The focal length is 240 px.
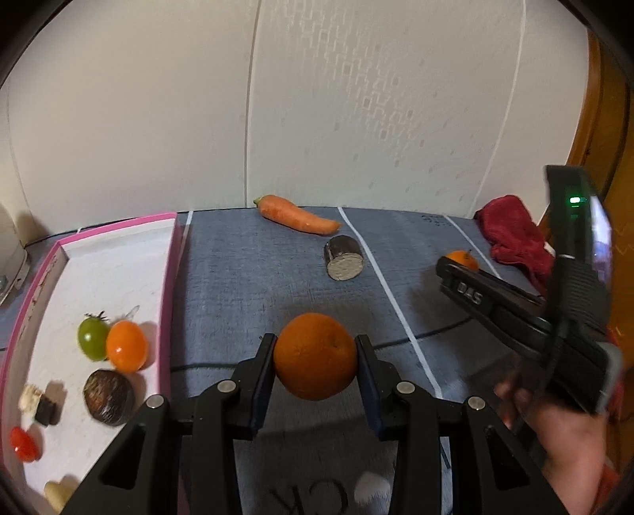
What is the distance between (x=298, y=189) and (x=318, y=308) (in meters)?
0.171

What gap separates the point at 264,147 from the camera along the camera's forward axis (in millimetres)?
251

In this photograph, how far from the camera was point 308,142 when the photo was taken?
0.257 metres

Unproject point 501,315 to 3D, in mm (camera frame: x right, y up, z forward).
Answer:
(88, -19, 89)

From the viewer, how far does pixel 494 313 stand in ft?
0.308

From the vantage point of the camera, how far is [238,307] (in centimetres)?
19.0

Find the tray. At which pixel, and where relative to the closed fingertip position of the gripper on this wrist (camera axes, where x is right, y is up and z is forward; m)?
[170,277], offset (-0.119, 0.033, 0.046)

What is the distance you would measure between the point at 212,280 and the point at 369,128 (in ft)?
0.821

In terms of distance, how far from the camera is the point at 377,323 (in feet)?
0.649

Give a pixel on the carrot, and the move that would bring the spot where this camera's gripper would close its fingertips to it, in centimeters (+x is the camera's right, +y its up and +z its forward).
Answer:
(295, 216), offset (-2.2, 10.1, 13.5)

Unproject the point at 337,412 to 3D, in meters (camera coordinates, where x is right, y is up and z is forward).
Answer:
(0.015, -0.089, 0.141)

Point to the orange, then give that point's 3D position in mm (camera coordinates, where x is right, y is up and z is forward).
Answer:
(314, 355), at (0, -32, 94)

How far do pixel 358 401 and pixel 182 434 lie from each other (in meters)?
0.118

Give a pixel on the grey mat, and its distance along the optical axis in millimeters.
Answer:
[245,277], 214 millimeters

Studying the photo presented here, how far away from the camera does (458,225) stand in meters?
0.356

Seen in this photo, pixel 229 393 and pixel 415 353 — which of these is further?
pixel 415 353

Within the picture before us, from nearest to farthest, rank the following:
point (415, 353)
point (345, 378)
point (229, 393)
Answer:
point (229, 393)
point (345, 378)
point (415, 353)

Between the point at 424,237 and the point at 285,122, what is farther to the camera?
the point at 424,237

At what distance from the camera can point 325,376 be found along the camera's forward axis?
3.68 inches

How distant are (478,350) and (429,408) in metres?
0.171

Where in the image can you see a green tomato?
(92, 339)

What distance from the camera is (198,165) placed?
244 millimetres
